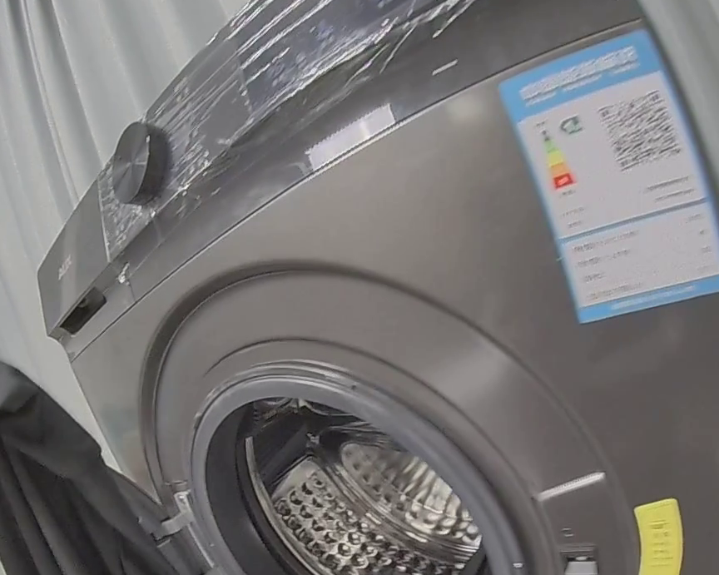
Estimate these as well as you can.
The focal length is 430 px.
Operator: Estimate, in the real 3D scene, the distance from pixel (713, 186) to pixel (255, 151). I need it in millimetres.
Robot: ~220 mm
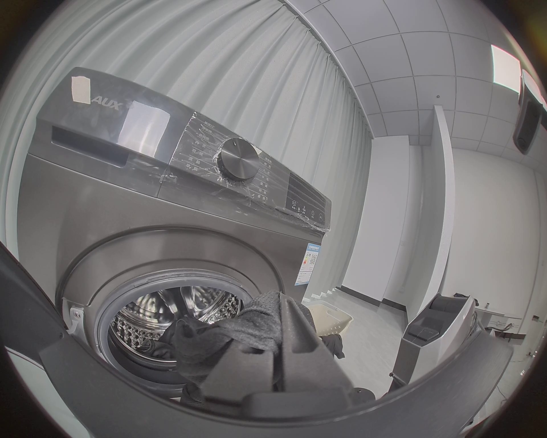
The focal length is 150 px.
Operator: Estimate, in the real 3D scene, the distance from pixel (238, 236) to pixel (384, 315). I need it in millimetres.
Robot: ~2293 mm
